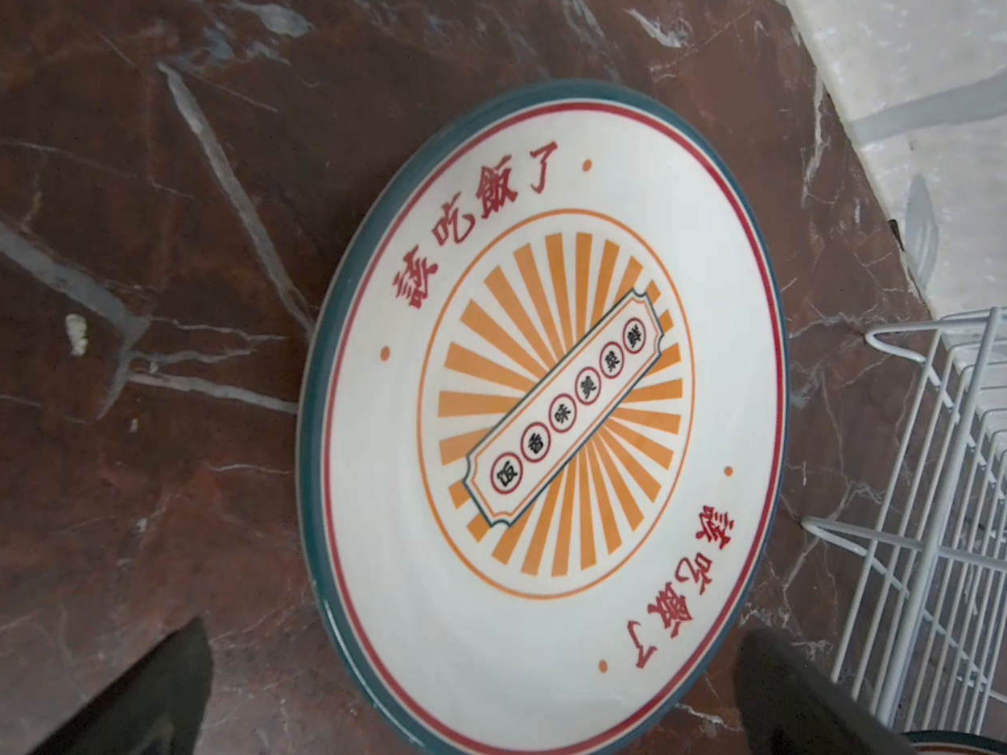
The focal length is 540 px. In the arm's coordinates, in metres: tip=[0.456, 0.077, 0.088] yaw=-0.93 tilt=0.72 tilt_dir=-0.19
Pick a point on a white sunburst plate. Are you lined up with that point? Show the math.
White sunburst plate: at (540, 438)
Going straight down, the gripper lands at: (366, 564)
Error right in the image ≈ 0.067 m
Error up in the image ≈ 0.023 m
Image right, in the arm's axes = (cos(yaw), sin(yaw)) = (cos(-0.93), sin(-0.93)) = (0.598, -0.802)
Image up, in the arm's axes = (-sin(yaw), cos(yaw)) = (0.802, 0.598)
Move = error right × image right + error up × image up = 0.067 × (0.598, -0.802) + 0.023 × (0.802, 0.598) = (0.059, -0.040) m
Goal = tip + move = (0.456, 0.077) + (0.059, -0.040) = (0.515, 0.037) m
Length of the move = √(0.059² + (-0.040)²) = 0.071 m
Lined up (within 0.02 m)? 0.071 ≥ 0.02, so no
